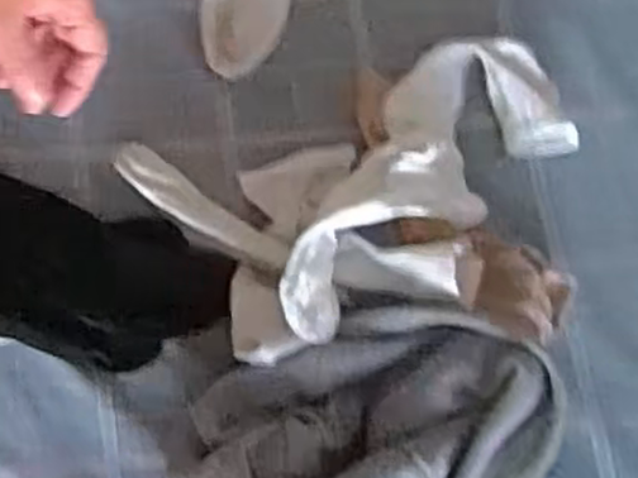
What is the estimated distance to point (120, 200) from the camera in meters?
0.705

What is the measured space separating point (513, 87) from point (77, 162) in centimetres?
34.2

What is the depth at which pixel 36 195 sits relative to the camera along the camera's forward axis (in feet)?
2.279

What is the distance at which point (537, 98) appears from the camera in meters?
0.746

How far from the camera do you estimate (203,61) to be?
2.413ft

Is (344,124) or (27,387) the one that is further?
(344,124)

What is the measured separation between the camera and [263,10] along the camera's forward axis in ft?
2.427

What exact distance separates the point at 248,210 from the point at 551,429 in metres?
0.255

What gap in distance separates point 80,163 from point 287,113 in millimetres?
176

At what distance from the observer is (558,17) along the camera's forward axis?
0.785m

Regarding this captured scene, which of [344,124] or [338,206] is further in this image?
[344,124]

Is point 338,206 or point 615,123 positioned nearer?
point 338,206

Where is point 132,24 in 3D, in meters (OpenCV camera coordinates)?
(-0.150, -0.174, 0.729)

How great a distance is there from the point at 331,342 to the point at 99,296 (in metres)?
0.172

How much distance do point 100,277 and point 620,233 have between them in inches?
16.06

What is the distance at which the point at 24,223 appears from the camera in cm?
68.9

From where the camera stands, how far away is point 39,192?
0.695 meters

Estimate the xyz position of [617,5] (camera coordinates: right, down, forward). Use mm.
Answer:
(243, -195, 803)

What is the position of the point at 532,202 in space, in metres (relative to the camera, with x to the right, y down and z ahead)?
(0.164, -0.031, 0.772)

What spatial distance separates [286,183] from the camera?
710mm

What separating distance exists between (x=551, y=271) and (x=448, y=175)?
0.364 feet
